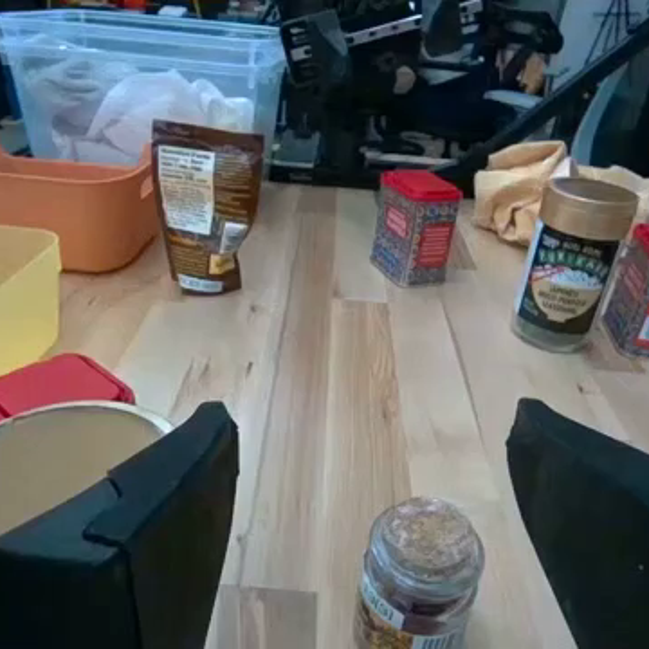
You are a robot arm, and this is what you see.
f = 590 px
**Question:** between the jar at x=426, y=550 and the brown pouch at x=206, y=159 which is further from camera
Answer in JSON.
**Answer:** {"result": "brown pouch"}

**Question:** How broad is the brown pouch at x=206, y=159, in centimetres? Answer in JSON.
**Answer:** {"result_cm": 8}

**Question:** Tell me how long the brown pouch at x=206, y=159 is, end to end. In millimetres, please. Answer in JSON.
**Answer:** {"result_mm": 121}

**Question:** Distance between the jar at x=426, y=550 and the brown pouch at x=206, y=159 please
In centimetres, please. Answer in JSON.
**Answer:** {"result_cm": 32}

